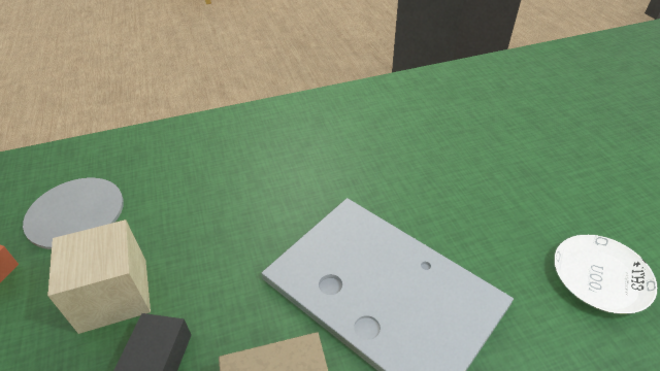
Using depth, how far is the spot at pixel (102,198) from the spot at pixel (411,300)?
33.5 cm
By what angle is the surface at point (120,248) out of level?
0°
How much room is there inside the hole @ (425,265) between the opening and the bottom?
0.4 cm
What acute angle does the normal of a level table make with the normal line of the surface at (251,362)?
0°
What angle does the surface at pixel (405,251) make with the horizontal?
0°
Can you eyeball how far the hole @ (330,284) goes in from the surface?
0.6 cm
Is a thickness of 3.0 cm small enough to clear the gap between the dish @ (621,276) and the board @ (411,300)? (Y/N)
Y
